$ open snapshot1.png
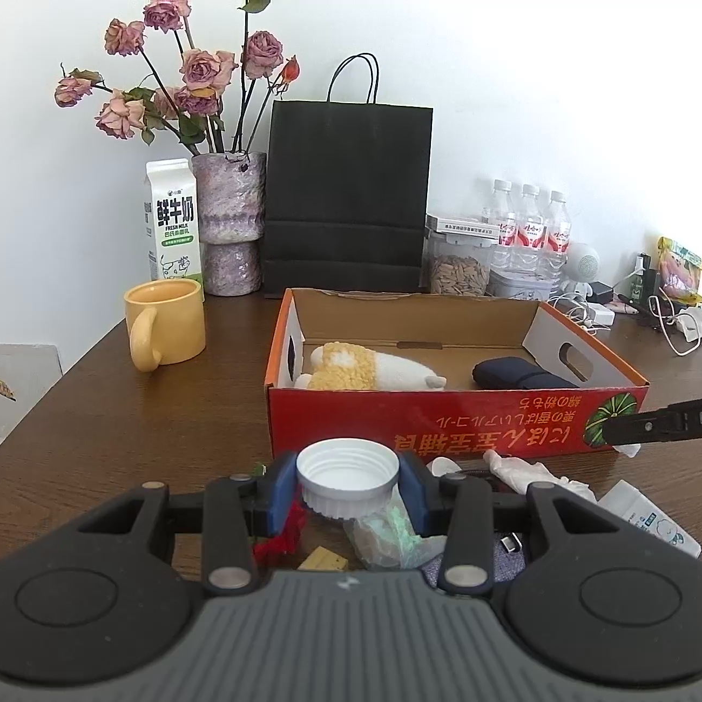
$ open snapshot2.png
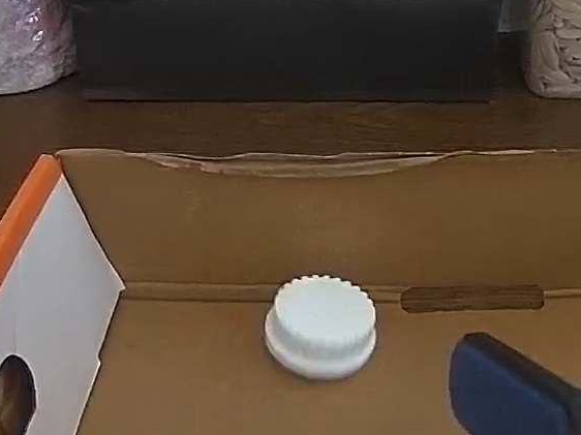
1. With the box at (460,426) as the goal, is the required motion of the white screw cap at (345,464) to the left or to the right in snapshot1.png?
right
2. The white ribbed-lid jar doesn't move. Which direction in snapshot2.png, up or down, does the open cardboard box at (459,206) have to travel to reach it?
down
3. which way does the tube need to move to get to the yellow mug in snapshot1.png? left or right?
left
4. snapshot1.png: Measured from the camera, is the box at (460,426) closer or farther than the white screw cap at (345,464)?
farther
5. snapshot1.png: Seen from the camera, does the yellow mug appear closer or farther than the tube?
farther
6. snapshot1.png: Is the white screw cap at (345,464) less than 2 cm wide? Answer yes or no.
no
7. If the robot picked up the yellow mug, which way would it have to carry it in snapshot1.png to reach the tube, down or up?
down
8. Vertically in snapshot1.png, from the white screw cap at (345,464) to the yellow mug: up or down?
up
